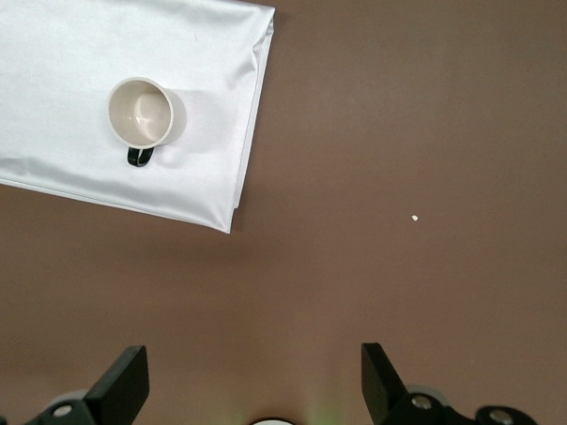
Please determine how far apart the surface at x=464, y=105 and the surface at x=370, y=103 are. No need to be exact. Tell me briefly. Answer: They're about 0.15 m apart.
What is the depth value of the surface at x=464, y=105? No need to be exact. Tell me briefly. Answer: The camera is 0.57 m from the surface at x=464, y=105.
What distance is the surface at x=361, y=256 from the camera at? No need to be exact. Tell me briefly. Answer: 0.62 m, roughly.
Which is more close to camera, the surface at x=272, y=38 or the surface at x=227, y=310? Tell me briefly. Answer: The surface at x=272, y=38 is nearer.
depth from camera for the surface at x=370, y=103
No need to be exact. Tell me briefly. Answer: 0.57 m.
